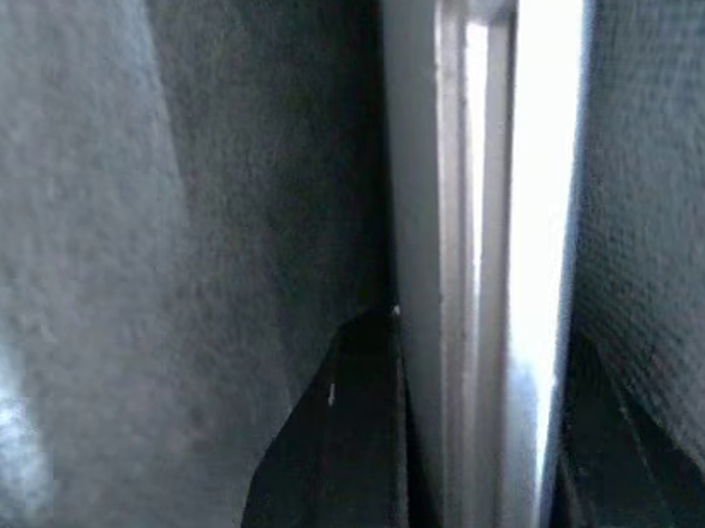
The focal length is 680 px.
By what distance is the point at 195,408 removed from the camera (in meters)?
0.08

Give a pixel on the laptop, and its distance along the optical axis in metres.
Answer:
(478, 191), 0.055 metres

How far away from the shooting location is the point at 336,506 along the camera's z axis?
0.199 feet

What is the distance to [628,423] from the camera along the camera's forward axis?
66 millimetres

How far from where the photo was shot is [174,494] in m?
0.09

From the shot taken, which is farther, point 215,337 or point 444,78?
point 215,337

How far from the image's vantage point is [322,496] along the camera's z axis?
62 millimetres

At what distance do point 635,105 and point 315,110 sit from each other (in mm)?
38

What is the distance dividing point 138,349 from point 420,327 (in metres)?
0.03

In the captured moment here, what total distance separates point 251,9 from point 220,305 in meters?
0.04

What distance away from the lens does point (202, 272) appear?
0.08 m

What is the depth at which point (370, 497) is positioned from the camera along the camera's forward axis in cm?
6.1

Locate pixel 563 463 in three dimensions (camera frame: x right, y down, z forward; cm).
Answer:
(2.0, 1.9, 6.4)

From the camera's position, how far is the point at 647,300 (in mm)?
74

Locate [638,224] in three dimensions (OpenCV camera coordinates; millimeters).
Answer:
(32, -4, 74)

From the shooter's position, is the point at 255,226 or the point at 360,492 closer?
the point at 360,492

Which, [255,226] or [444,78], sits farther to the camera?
[255,226]
